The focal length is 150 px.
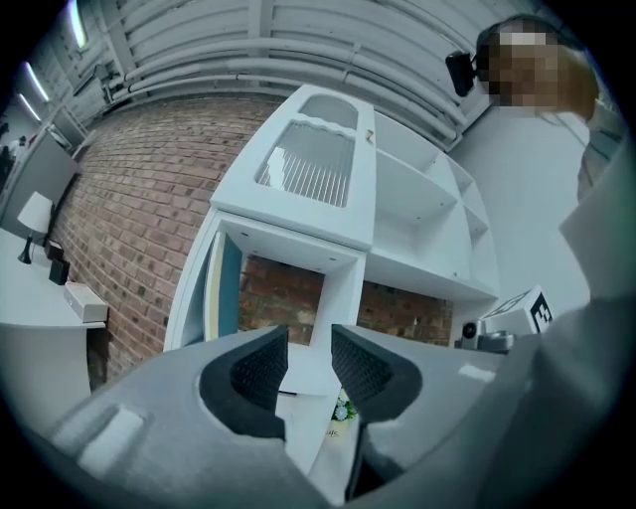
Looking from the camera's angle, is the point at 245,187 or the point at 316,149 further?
the point at 316,149

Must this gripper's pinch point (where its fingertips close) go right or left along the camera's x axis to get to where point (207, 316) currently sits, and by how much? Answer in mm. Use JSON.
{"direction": "left", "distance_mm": 171}

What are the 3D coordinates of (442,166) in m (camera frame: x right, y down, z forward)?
(0.575, -0.393, 0.503)

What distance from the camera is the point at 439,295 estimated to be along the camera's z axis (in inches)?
20.46

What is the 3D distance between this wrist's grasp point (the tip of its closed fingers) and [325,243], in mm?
164

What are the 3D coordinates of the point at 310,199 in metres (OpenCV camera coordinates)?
(-0.009, -0.094, 0.253)

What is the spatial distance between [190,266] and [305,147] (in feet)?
1.10

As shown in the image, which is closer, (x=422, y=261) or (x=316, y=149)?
(x=316, y=149)

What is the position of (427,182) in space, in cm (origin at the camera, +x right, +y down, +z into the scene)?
(37.1, -23.5, 40.3)

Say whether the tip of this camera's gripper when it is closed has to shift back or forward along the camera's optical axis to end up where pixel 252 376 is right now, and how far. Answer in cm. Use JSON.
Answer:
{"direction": "back", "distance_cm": 3.8}

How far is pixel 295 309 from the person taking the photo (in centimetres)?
50.1

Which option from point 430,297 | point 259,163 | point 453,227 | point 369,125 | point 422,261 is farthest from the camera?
point 430,297

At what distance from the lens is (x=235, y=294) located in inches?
11.82

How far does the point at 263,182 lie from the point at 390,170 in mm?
389

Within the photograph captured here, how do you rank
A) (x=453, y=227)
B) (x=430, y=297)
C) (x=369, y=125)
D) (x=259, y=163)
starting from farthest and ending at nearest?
(x=430, y=297)
(x=453, y=227)
(x=369, y=125)
(x=259, y=163)

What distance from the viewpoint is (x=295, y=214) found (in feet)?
0.79

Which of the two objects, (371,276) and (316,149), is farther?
(371,276)

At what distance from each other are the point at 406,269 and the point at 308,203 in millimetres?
264

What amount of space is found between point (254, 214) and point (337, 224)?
0.457 feet

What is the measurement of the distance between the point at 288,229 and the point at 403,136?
700 mm

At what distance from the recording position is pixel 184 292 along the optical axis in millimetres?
186

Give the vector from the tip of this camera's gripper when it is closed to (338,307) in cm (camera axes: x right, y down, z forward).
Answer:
(3.7, 5.6, 17.7)

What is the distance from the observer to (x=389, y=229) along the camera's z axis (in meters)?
0.59

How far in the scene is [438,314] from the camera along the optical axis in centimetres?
62.3

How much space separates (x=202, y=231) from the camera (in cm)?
21.6

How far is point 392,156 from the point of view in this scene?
1.224 ft

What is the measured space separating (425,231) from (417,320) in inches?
16.19
